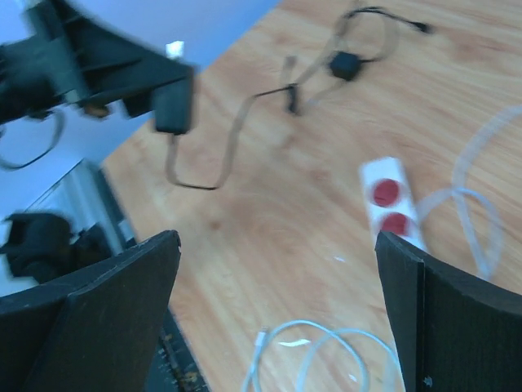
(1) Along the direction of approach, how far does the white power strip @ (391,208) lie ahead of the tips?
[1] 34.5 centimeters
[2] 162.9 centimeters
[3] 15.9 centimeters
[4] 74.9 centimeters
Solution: [3]
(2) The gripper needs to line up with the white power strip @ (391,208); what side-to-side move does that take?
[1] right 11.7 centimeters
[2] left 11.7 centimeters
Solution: [1]
